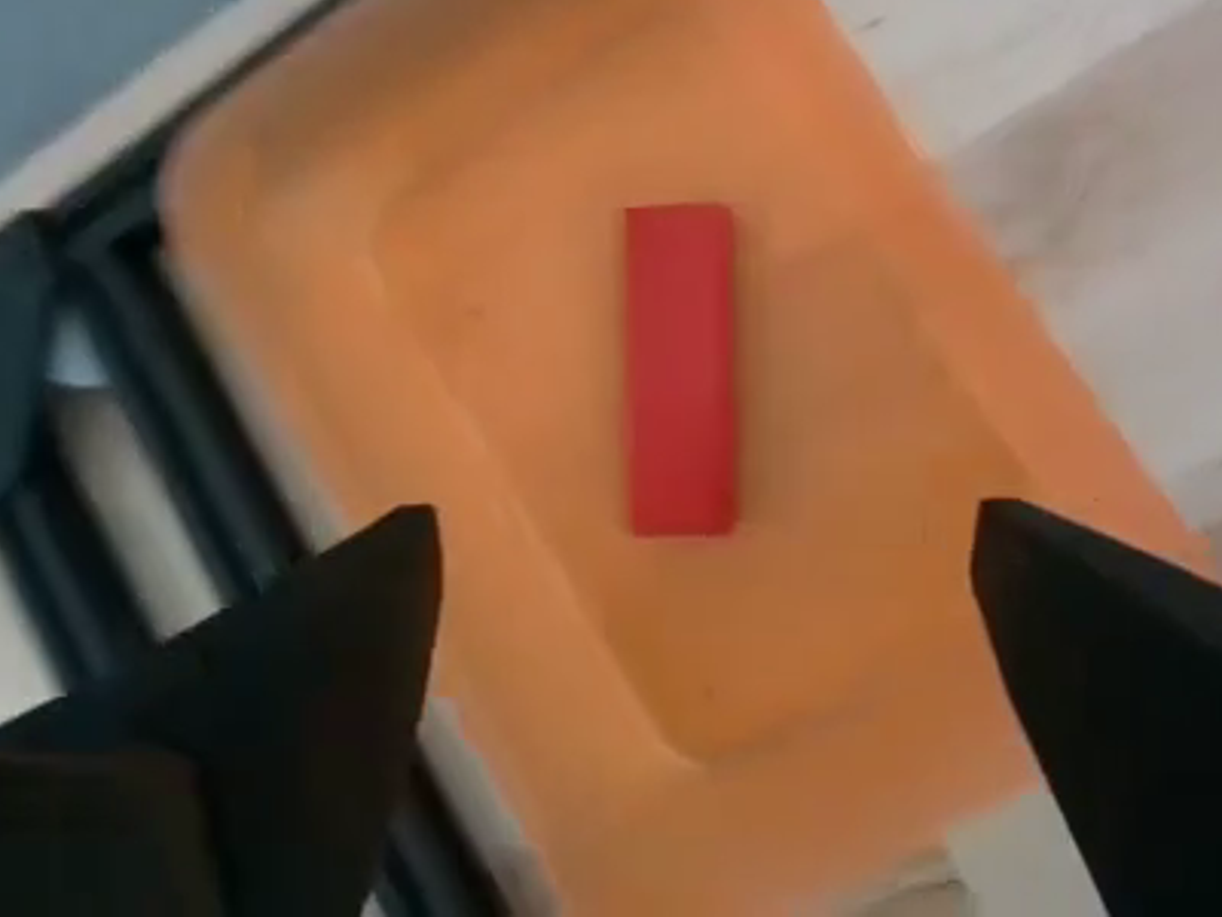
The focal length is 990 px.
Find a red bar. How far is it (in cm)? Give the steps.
Location: (685, 368)
Edges: (681, 206), (681, 533)
Apparent size = 533 - 206 = 327 px
Physical size: about 7.6 cm
Depth = focal length * physical size / apparent size = 990 * 7.6 / 327 = 23.0 cm
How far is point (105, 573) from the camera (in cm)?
26.8
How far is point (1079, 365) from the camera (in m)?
0.22
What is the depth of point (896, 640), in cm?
23.1
